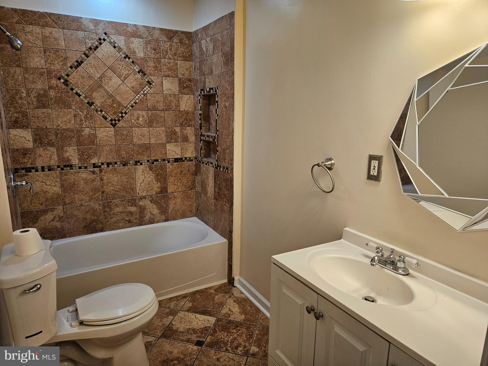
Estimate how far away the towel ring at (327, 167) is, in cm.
172.9
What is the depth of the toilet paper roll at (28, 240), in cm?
164.7
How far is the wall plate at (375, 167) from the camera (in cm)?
148.8
